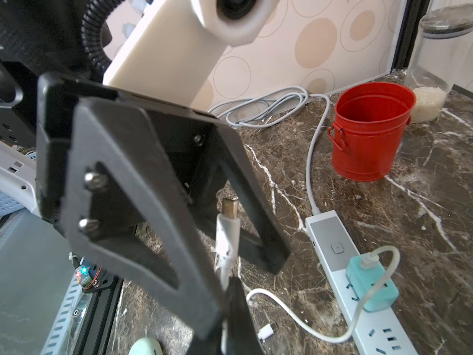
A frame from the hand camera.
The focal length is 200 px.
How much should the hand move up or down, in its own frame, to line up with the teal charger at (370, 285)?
down: 3in
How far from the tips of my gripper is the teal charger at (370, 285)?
7in
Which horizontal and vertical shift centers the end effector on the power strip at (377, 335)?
right: 6in; down: 5in
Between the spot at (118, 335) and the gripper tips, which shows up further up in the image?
the gripper tips
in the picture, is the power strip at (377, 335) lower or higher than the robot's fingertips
lower
